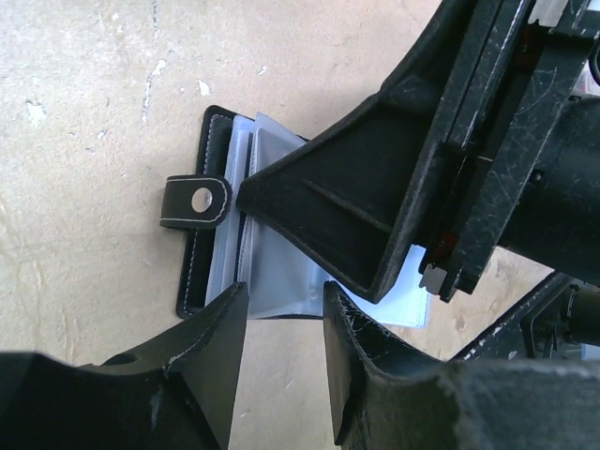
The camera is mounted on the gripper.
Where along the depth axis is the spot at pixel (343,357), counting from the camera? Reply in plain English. The estimated depth of the spot at pixel (343,357) from the camera is 8.3 centimetres.
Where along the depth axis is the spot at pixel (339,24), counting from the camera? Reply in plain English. The estimated depth of the spot at pixel (339,24) from the camera is 23.0 centimetres.
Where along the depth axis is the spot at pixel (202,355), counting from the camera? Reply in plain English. The estimated depth of the spot at pixel (202,355) from the camera is 7.8 centimetres.
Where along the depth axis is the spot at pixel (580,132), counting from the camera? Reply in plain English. The estimated depth of the spot at pixel (580,132) from the camera is 10.2 centimetres.
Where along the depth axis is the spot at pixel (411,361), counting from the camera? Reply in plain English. The estimated depth of the spot at pixel (411,361) from the camera is 7.1 centimetres.
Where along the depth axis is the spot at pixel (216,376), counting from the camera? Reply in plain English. The estimated depth of the spot at pixel (216,376) from the camera is 9.0 centimetres.
